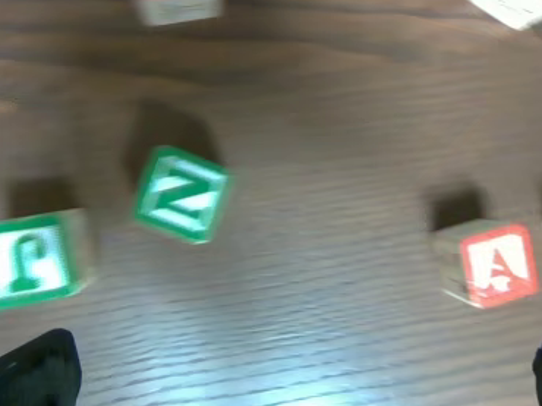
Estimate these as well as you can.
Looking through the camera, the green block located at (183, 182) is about 7 inches away.
